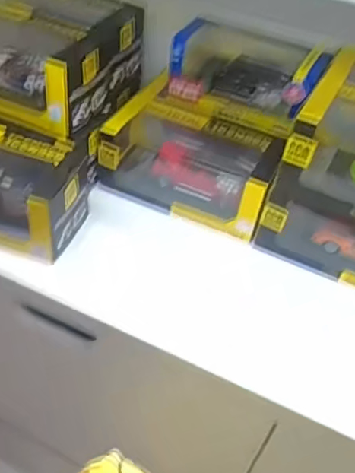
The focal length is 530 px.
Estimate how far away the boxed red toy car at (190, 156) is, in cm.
78.3
